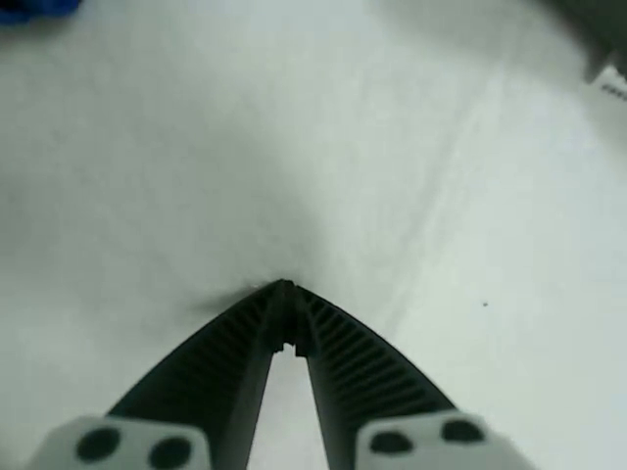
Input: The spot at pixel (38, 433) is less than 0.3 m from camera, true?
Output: Yes.
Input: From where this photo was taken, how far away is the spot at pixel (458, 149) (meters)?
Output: Its depth is about 0.134 m.
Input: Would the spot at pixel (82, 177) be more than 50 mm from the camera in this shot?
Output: Yes.
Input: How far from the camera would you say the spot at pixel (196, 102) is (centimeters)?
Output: Close to 12.2 cm.
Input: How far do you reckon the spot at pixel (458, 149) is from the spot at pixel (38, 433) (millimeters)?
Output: roughly 166 mm
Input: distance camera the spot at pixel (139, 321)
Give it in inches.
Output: 5.6 in.
